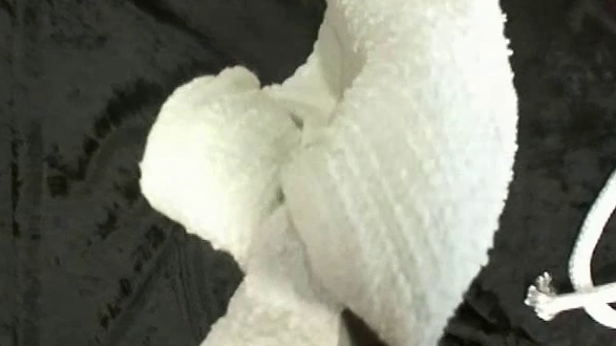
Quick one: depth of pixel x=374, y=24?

Approx. 18 cm.

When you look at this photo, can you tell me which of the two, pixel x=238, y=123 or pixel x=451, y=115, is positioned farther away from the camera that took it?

Pixel x=238, y=123.

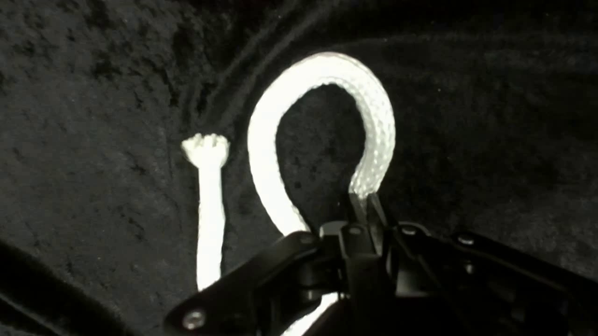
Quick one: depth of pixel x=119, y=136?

Approx. 19 cm.

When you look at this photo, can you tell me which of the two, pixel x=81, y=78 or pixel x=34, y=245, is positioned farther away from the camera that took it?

Pixel x=34, y=245.

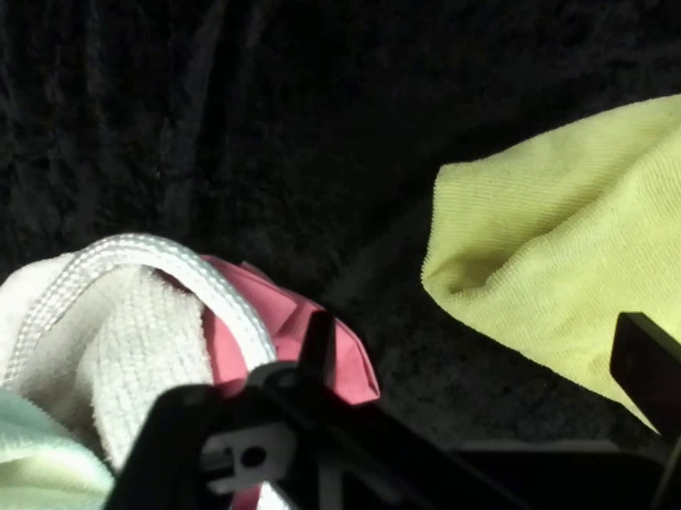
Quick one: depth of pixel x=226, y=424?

Approx. 11 cm.

